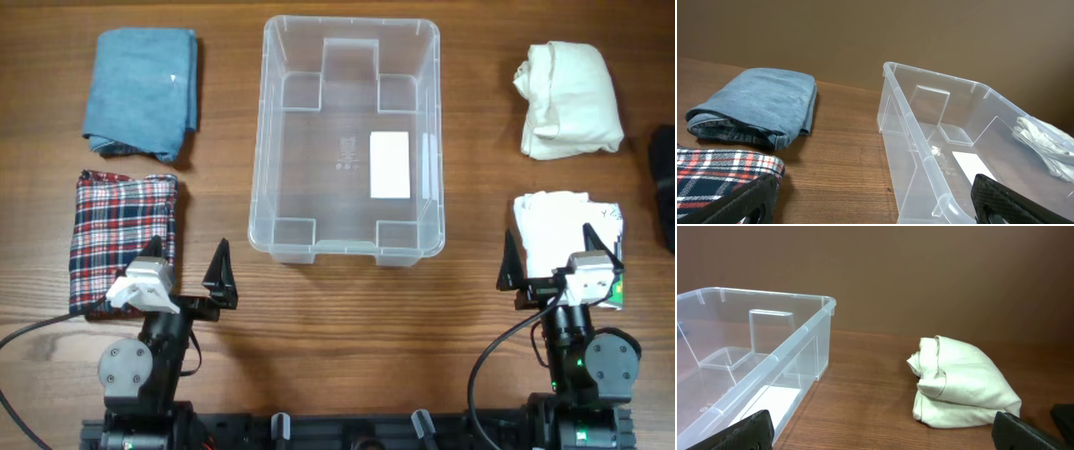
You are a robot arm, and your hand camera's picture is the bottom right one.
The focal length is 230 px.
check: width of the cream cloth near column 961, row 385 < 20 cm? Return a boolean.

true

